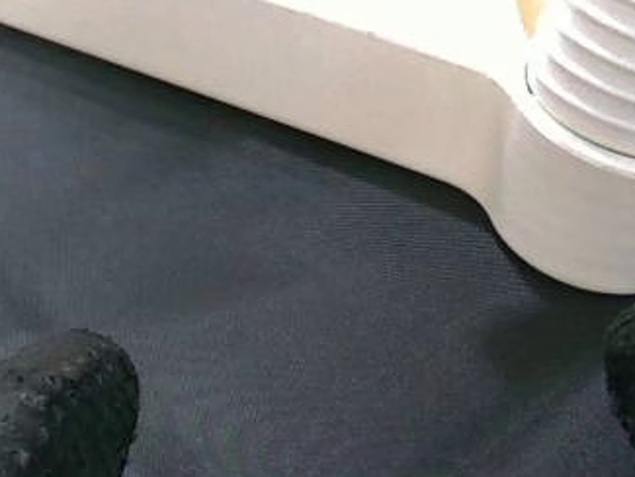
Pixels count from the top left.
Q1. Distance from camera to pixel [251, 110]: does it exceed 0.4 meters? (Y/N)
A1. N

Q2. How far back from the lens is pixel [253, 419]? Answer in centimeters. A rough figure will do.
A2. 17 centimeters

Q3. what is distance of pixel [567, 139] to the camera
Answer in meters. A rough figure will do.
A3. 0.19 meters

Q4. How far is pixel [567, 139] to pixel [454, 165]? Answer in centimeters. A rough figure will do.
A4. 4 centimeters

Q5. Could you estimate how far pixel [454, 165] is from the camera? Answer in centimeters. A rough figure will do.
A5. 22 centimeters

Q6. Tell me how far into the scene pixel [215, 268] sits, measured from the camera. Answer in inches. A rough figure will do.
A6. 8 inches

